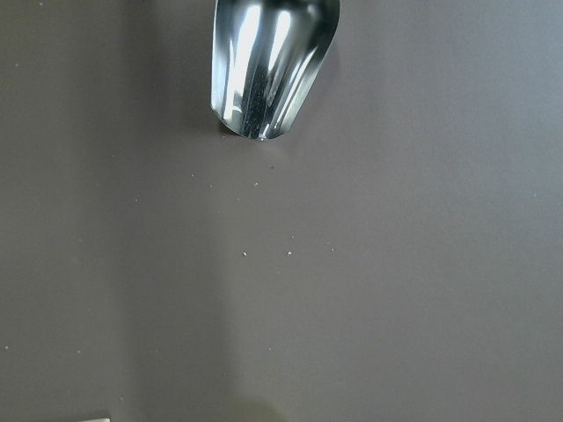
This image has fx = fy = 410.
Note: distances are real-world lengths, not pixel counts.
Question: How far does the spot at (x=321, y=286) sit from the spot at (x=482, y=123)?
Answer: roughly 20.0 centimeters

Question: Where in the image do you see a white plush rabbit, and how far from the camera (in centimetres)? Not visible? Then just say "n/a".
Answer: n/a

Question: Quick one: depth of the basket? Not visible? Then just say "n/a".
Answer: n/a

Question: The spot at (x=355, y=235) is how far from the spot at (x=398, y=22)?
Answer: roughly 18.9 centimeters

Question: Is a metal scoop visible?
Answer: yes

